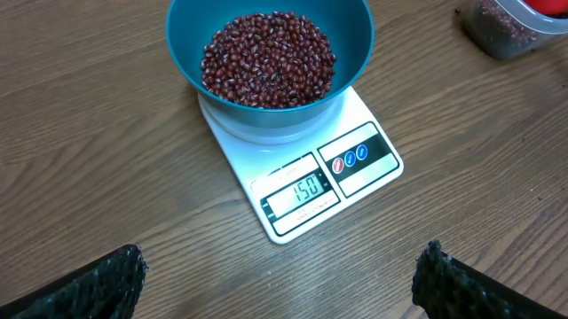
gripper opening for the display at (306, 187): 0.02 metres.
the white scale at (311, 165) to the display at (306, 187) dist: 0.02 metres.
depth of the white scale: 0.28 metres.
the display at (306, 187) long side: 0.05 metres.
